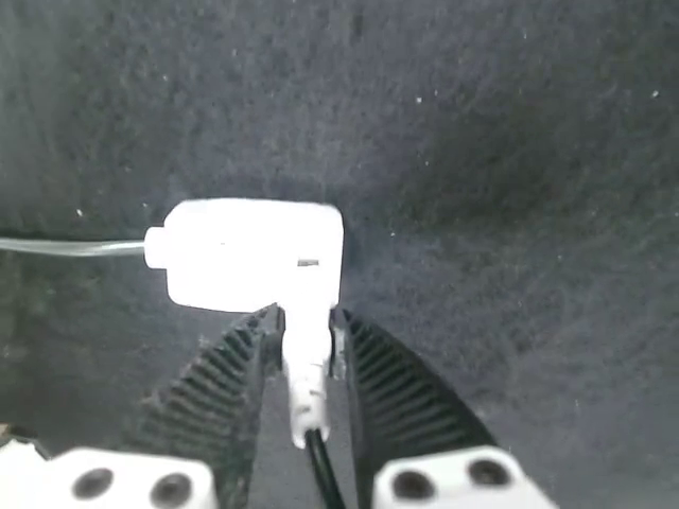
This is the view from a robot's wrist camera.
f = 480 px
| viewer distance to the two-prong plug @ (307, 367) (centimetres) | 12.1 |
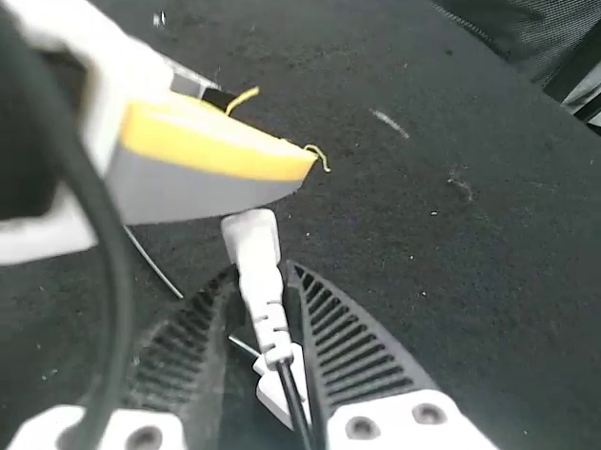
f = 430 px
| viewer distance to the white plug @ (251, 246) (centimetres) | 12.3 |
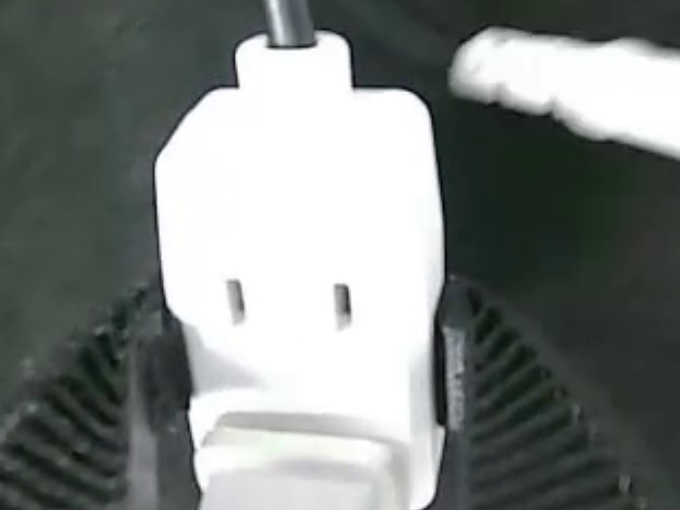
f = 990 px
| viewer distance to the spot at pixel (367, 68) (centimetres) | 13.8 |
